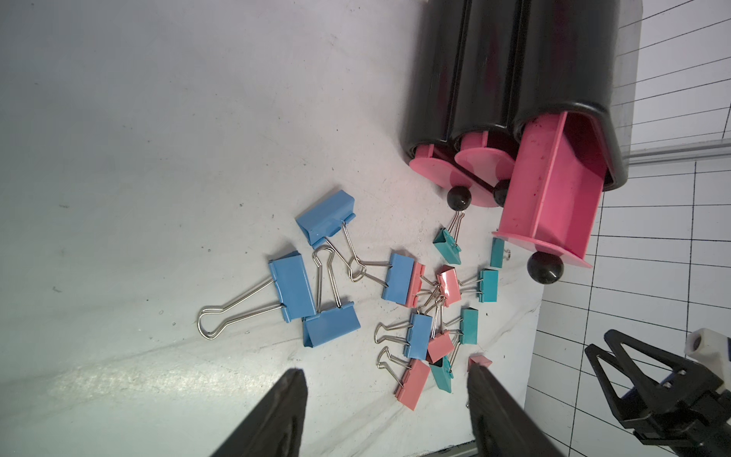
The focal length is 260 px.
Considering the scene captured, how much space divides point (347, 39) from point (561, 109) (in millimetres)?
194

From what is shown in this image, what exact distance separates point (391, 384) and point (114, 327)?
0.269 metres

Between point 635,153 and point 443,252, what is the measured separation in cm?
73.2

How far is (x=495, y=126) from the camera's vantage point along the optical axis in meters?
0.216

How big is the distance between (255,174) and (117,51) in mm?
92

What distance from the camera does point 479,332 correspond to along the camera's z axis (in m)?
0.456

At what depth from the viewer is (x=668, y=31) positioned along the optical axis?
426 millimetres

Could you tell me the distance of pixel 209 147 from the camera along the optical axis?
18.3 cm

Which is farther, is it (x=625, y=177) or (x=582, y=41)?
(x=625, y=177)

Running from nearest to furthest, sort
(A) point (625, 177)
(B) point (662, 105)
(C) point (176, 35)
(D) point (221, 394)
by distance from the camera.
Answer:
(C) point (176, 35) → (D) point (221, 394) → (A) point (625, 177) → (B) point (662, 105)

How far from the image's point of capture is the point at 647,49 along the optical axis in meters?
0.462

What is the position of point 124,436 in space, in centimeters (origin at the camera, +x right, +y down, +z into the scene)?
(-14.6, 11.8, 16.3)

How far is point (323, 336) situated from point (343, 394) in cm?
8.0

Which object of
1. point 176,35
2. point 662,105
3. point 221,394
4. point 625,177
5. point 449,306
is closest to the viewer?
point 176,35

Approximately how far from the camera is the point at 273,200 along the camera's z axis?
0.213 m

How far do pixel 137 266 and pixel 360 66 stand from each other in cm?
24.0

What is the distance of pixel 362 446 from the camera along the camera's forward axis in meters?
0.290

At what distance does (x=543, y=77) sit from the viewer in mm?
190

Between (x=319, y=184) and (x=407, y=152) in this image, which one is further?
(x=407, y=152)

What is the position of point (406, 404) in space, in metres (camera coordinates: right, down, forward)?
(0.050, 0.200, 0.312)

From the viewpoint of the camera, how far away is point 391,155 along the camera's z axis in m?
0.295

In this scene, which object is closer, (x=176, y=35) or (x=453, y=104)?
(x=176, y=35)

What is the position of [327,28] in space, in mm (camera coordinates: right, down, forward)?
(-33, -169, 236)
